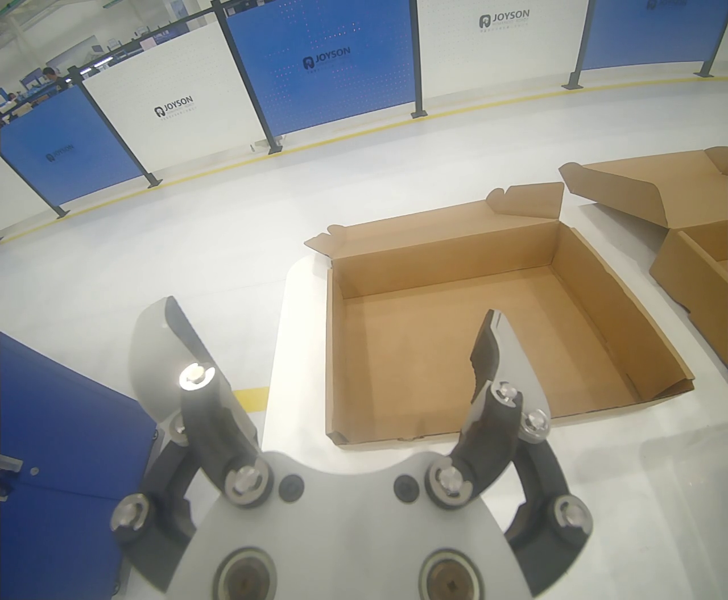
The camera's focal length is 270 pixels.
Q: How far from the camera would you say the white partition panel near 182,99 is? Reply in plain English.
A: The camera is 250 centimetres from the white partition panel near 182,99.
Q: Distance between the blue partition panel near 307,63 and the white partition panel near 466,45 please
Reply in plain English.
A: Just about 141 centimetres.
